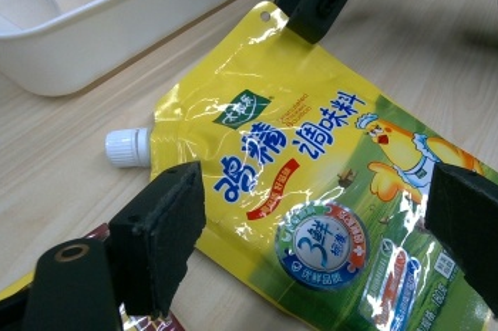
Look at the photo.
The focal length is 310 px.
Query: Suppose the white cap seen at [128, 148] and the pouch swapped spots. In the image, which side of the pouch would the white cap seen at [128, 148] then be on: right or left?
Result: Right.
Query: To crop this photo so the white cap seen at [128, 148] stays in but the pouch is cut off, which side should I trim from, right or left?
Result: Right.
